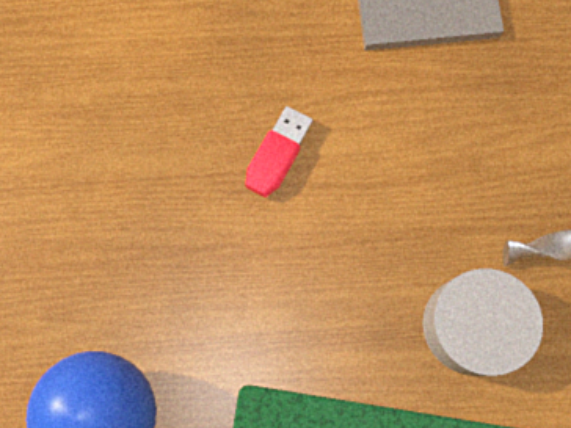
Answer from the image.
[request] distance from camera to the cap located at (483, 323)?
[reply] 219 mm
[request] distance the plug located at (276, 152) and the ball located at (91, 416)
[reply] 119 mm
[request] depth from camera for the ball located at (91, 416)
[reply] 181 mm
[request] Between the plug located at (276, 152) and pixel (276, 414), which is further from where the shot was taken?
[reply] The plug located at (276, 152)
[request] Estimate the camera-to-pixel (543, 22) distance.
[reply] 271 mm
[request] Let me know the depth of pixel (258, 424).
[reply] 198 mm
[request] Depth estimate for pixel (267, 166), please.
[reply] 242 mm
